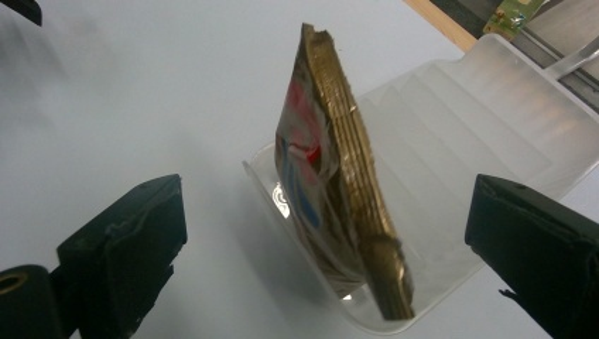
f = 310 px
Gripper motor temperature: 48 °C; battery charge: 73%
Which object lies further away from the lens, the surface at column 437, row 314 or the gold-edged snack pouch at column 331, row 161? Answer: the surface at column 437, row 314
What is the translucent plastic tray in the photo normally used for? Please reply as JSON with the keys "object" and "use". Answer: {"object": "translucent plastic tray", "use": "holding or organising items"}
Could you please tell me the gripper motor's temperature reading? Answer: It is 48 °C.
For my depth test, please say which of the surface at column 475, row 100 and the surface at column 502, row 218 is the farther object. Answer: the surface at column 475, row 100
Which one is farther, camera-wise: the surface at column 171, row 45 or the surface at column 558, row 54? Answer: the surface at column 558, row 54
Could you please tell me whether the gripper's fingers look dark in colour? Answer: Yes, the gripper's fingers look dark.
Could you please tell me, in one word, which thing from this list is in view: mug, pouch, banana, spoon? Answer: Pouch
